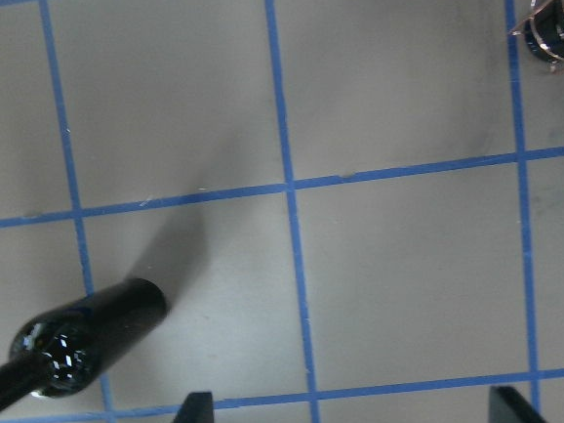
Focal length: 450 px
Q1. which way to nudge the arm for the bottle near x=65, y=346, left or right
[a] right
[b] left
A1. [b]

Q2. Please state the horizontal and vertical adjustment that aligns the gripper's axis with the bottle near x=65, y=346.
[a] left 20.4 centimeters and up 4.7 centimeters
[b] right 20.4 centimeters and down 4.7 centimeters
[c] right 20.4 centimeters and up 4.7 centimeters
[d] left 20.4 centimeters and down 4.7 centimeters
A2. [d]

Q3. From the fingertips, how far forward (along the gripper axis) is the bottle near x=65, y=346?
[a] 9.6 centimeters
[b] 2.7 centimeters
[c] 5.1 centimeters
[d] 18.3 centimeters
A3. [d]

